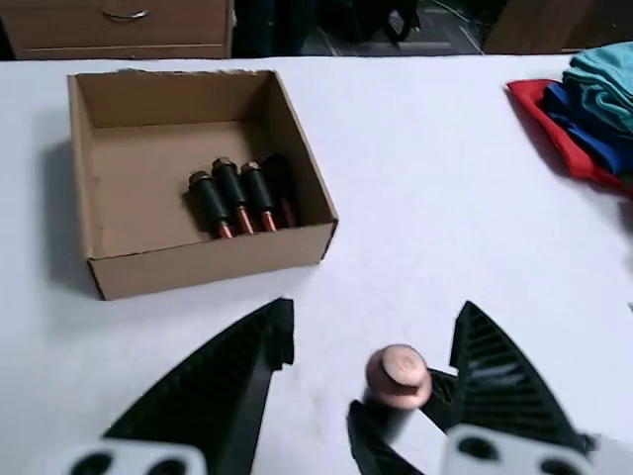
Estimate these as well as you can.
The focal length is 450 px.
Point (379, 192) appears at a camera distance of 38.9 centimeters.
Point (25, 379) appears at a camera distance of 25.2 centimeters.
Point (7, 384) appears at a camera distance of 24.9 centimeters.
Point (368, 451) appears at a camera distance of 13.9 centimeters.
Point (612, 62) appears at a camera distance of 47.3 centimeters.
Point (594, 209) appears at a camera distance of 43.3 centimeters.
